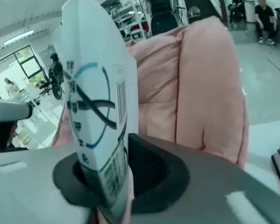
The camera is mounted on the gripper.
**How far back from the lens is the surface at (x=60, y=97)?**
2.60 metres

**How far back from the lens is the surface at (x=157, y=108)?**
0.36 metres

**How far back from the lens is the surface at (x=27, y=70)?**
3.12 metres

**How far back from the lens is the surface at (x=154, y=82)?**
0.33 metres

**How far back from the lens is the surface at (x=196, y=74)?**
0.25 metres

